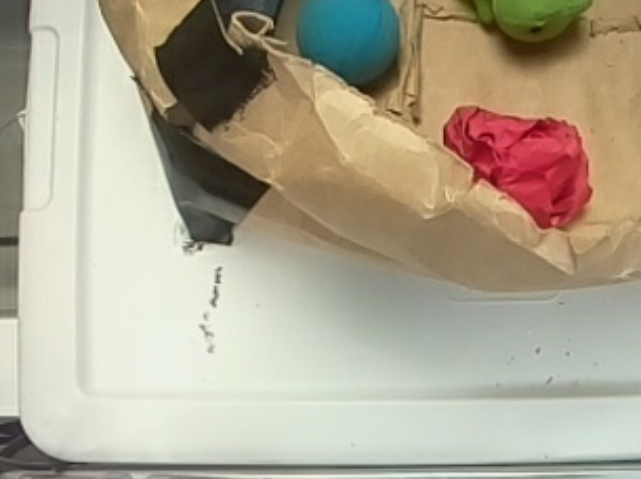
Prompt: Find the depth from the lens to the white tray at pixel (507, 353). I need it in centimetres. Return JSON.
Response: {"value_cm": 27.4}

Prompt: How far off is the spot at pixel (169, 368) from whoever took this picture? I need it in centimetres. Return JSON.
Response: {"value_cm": 29.5}

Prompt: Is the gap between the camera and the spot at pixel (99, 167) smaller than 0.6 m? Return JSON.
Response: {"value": true}

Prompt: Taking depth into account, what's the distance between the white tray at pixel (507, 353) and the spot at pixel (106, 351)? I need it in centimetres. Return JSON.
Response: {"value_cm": 16.8}

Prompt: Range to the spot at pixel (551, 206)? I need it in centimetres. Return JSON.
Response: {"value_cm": 24.8}

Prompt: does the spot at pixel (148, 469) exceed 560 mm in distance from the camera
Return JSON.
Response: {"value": false}

